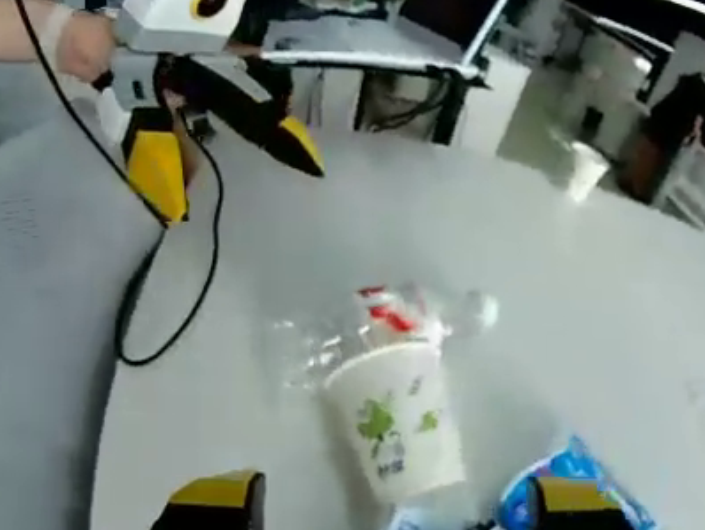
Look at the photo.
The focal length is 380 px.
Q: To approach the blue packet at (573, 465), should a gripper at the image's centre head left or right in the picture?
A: right
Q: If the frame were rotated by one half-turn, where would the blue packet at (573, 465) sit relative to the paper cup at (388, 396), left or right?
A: left
